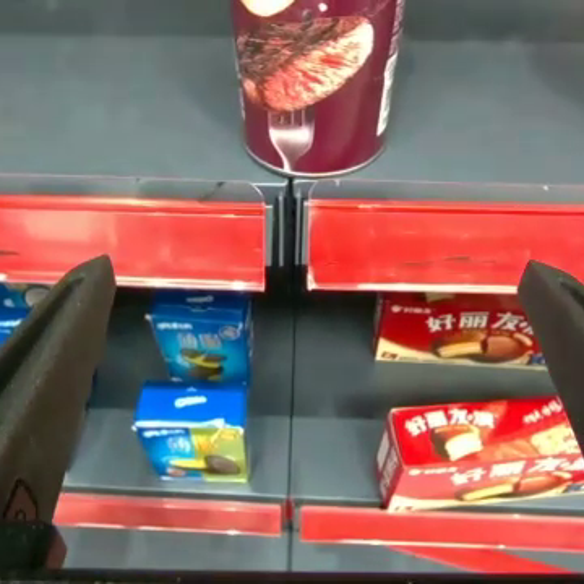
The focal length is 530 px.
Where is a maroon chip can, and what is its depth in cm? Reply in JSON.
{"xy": [315, 46], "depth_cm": 19.0}
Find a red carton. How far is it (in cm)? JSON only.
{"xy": [482, 451], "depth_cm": 45.7}
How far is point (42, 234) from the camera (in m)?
0.239
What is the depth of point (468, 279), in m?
0.235
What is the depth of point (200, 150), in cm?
24.7
